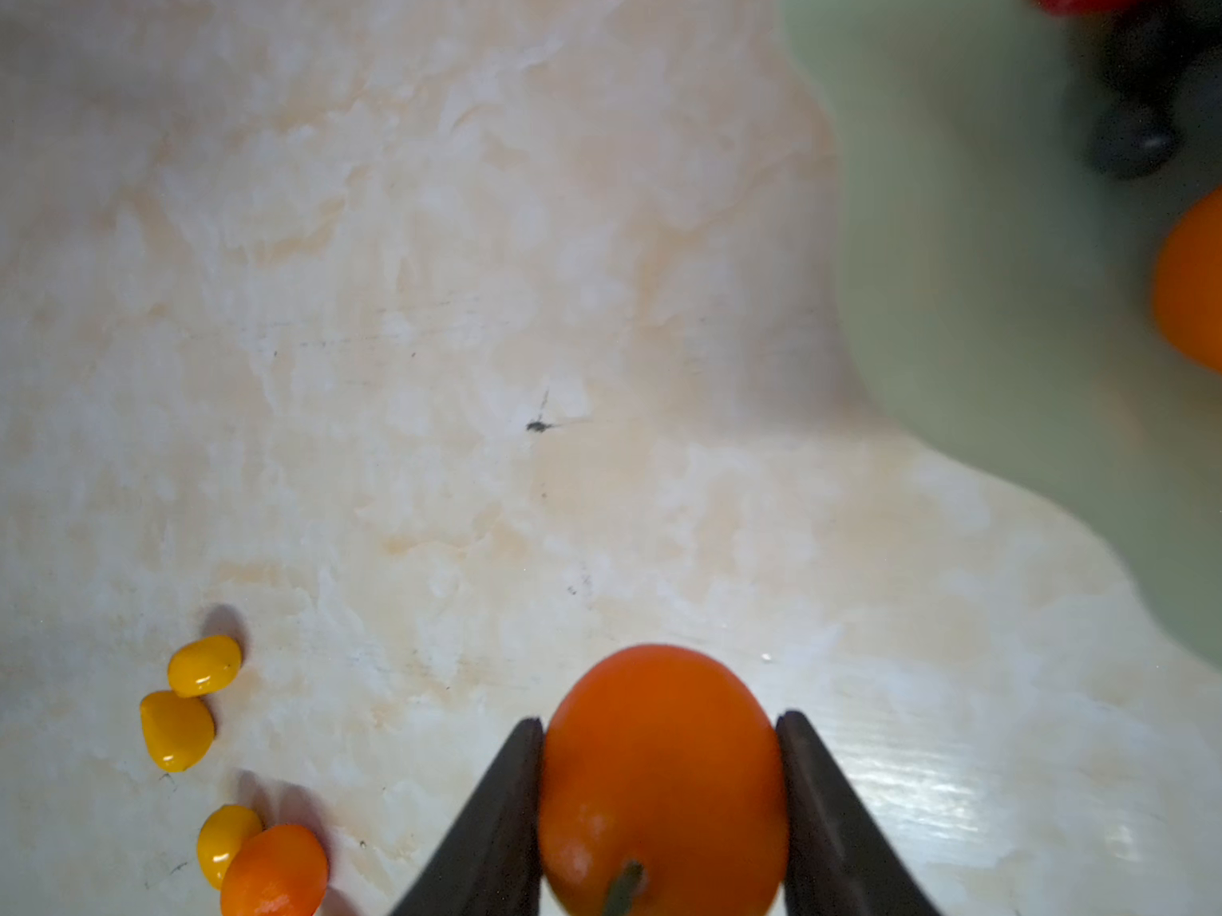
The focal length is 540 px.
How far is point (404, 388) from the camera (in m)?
0.222
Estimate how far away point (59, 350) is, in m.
0.305
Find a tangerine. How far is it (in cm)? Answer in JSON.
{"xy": [664, 825], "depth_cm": 7.3}
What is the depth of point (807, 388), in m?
0.168
